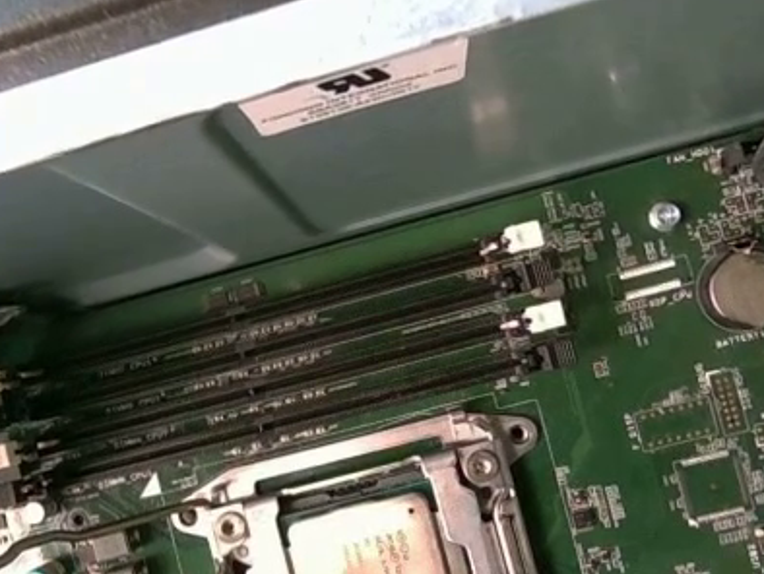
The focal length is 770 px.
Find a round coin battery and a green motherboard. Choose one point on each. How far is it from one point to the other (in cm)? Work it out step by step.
Round coin battery: at (743, 284), depth ~ 19.6 cm
Green motherboard: at (697, 483), depth ~ 20.2 cm
Gap across the image ~ 5.3 cm
Depth gap = 20.2 - 19.6 = 0.6 cm
Total distance = sqrt(gap across the image**2 + depth gap**2) = sqrt(5.3**2 + 0.6**2) = 5.3 cm
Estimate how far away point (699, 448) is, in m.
0.202
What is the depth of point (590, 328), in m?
0.206
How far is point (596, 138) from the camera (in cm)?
17.2
